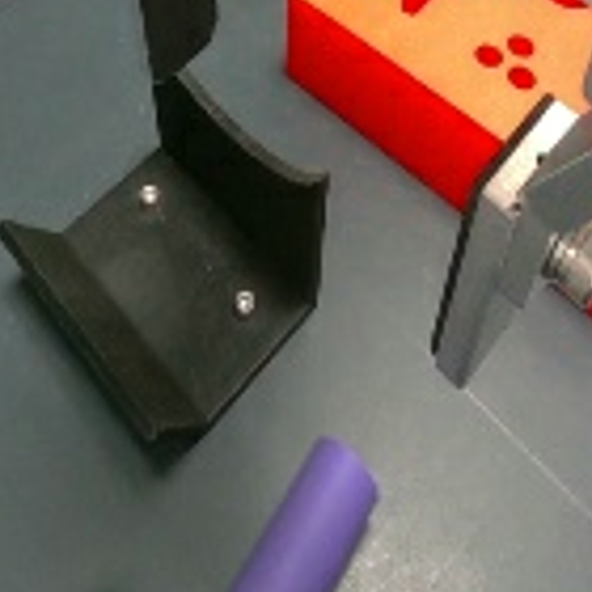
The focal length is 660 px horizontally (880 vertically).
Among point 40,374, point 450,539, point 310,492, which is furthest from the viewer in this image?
point 40,374

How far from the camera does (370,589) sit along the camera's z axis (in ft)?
0.93

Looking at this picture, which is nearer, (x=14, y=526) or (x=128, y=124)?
(x=14, y=526)

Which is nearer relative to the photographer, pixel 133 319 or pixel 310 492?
pixel 310 492

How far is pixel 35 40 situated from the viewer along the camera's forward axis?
428 mm

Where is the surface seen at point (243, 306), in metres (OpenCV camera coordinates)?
(-0.026, 0.004, 0.328)

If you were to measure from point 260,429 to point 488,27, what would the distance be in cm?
21.1

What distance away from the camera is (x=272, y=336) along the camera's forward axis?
1.079 ft

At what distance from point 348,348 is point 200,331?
7.5 cm

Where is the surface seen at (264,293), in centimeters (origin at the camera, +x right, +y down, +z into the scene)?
(-1.6, -0.1, 33.9)

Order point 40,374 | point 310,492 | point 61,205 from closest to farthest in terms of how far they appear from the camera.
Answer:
point 310,492 → point 40,374 → point 61,205

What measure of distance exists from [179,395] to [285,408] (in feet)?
0.17

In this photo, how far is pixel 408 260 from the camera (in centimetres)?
36.2

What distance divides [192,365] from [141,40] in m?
0.15

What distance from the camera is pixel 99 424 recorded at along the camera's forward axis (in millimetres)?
311

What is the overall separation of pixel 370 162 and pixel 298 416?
0.436 ft

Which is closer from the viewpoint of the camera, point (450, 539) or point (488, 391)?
point (450, 539)

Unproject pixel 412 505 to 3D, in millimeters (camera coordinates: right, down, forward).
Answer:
(53, 71, 300)

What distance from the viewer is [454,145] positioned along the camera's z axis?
0.35 metres

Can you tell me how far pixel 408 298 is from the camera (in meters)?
0.35

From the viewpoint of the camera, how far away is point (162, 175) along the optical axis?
371mm

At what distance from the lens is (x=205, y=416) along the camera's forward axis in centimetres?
30.8

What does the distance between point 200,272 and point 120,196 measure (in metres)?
0.06
